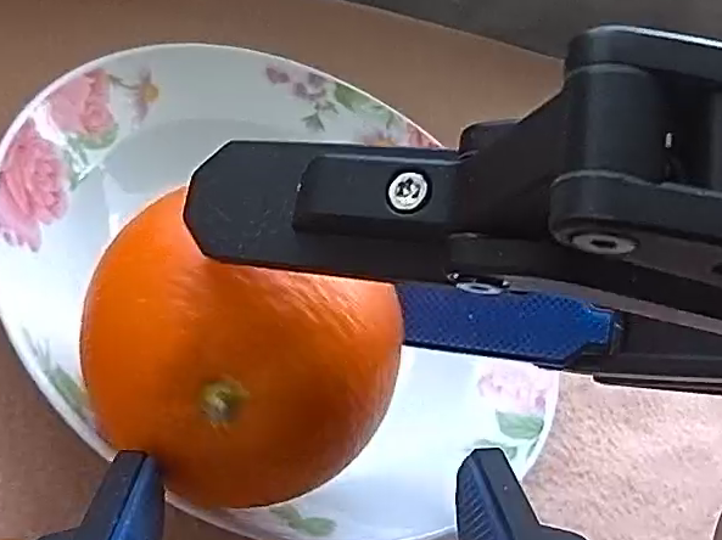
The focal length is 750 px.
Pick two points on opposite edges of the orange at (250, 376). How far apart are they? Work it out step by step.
Physical size ≈ 5.5 cm
Edge pixels: (84, 300), (372, 433)
Size in the image = √((372 − 84)² + (433 − 300)²) = 317 px
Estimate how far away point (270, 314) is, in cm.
11.7
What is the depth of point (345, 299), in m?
0.12
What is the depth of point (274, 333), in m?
0.12
